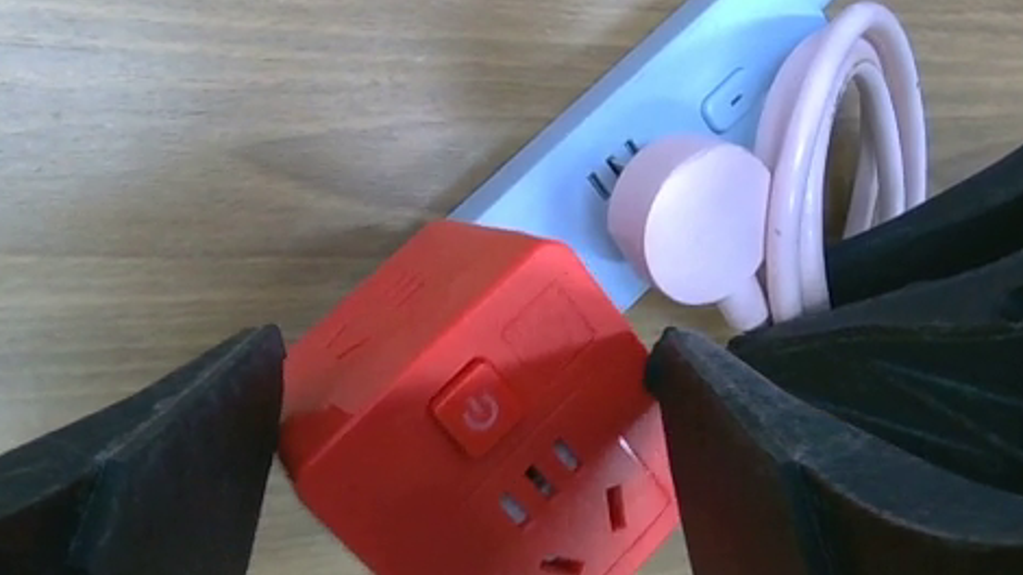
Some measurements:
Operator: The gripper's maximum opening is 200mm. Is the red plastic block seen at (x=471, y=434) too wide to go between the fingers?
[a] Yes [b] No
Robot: b
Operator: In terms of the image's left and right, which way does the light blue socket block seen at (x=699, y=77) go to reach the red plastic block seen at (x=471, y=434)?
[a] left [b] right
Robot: a
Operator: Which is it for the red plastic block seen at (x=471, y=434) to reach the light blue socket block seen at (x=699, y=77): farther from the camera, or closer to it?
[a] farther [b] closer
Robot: a
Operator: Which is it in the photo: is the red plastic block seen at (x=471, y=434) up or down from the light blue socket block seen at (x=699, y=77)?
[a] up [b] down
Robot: b
